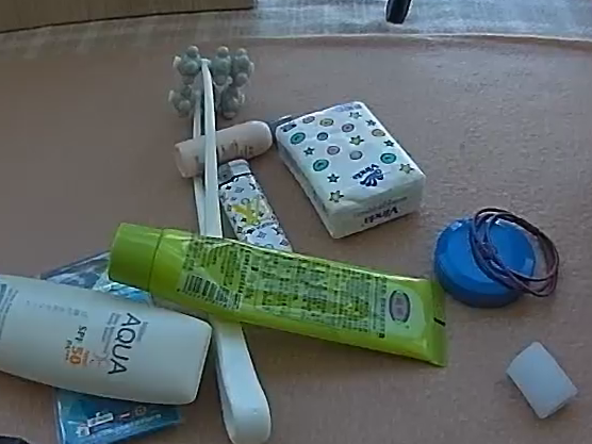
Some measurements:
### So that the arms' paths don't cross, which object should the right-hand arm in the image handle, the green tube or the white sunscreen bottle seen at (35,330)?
The green tube

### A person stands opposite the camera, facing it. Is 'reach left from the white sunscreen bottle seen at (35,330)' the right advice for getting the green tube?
Yes

